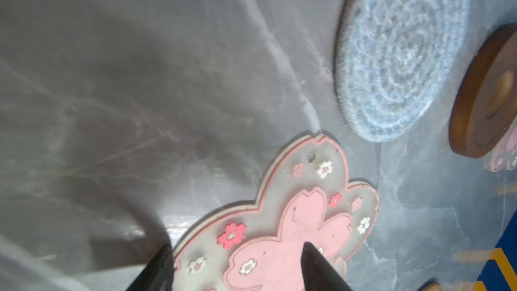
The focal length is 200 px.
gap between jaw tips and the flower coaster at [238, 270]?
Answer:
32mm
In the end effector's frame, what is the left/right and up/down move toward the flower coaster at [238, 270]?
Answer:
left 1mm, then down 29mm
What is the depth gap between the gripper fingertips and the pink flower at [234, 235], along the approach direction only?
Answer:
14mm
